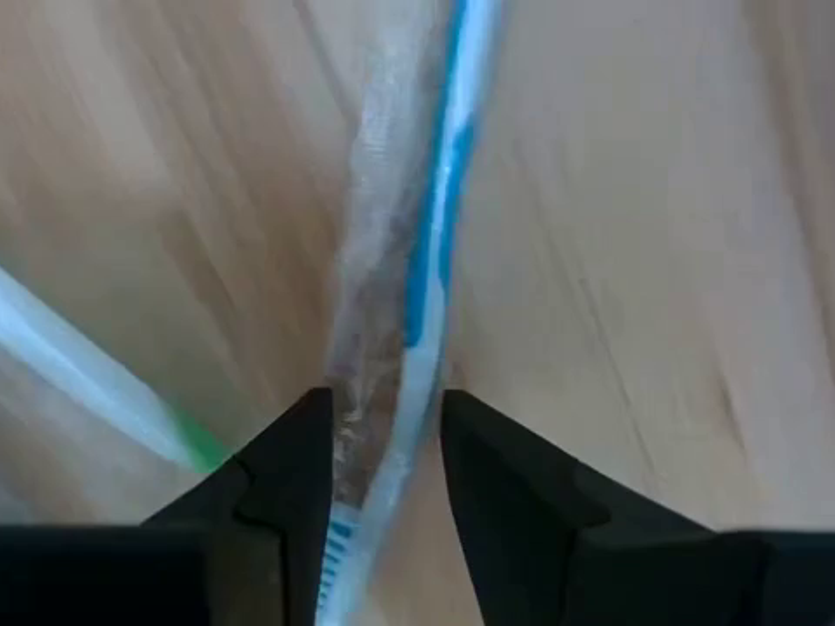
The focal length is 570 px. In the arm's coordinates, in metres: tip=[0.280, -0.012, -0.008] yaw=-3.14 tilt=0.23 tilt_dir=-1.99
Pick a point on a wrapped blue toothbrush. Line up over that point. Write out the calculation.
Wrapped blue toothbrush: pixel (425, 261)
Spot straight below the gripper: (384, 402)
Gap right in the picture ≈ 0.007 m
Gap up in the picture ≈ 0.029 m
Picture right, in the arm's axes = (cos(yaw), sin(yaw)) = (cos(-3.14), sin(-3.14)) = (-1.000, -0.002)
Picture up, in the arm's axes = (-sin(yaw), cos(yaw)) = (0.002, -1.000)
Move = gap right · picture right + gap up · picture up = 0.007 · (-1.000, -0.002) + 0.029 · (0.002, -1.000) = (-0.007, -0.029) m
Target = tip + move = (0.280, -0.012) + (-0.007, -0.029) = (0.273, -0.041) m
Distance to move = √((-0.007)² + (-0.029)²) = 0.030 m
Lined up before moving (within 0.02 m)? 0.030 ≥ 0.02, so no
